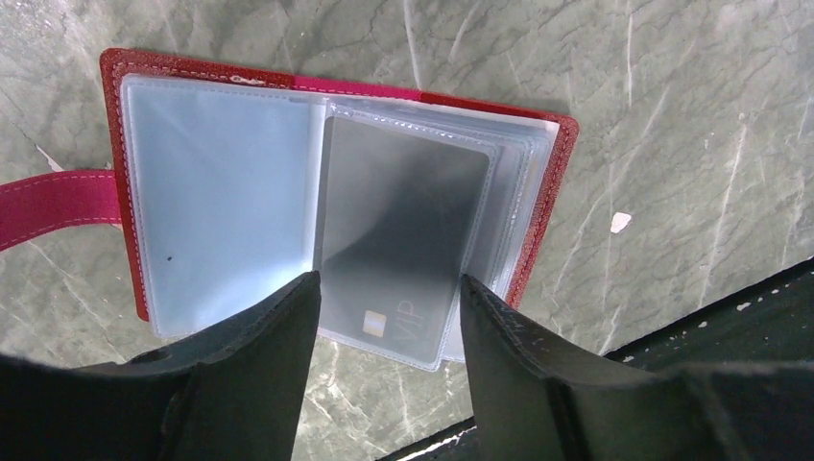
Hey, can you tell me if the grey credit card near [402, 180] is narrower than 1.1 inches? No
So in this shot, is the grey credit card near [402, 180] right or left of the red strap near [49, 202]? Right
